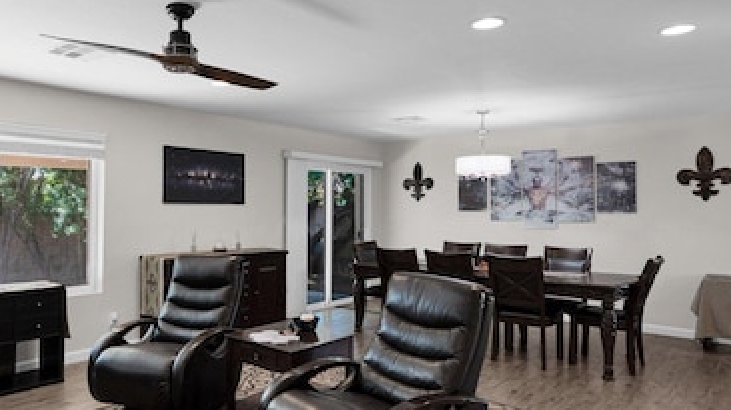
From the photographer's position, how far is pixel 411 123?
22.6 feet

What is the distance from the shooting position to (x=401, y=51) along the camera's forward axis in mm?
3797

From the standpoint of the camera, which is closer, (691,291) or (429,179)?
(691,291)

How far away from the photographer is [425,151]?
855cm

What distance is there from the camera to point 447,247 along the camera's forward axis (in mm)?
7423

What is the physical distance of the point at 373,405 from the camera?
2.88 meters

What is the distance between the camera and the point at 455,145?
27.4 ft

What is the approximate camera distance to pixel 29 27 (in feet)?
9.74

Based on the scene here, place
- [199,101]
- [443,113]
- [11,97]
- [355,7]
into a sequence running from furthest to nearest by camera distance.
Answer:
[443,113], [199,101], [11,97], [355,7]

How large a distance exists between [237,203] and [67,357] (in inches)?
100

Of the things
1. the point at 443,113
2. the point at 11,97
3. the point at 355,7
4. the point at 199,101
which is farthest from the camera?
the point at 443,113

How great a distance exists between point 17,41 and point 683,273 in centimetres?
697

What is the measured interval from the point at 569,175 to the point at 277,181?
3.61 m

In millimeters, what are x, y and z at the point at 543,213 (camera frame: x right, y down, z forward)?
(2177, 86, 7680)

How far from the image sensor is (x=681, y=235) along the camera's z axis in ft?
22.9

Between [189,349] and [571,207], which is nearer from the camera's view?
[189,349]

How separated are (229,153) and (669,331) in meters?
5.28

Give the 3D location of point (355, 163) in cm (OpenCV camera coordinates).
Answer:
(-19, -62, 830)

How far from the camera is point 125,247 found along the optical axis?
517 cm

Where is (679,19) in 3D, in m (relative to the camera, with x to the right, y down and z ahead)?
(1.65, -1.01, 3.36)

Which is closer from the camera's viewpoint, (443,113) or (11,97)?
(11,97)

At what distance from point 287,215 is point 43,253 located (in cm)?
316

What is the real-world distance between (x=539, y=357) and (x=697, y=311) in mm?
1860
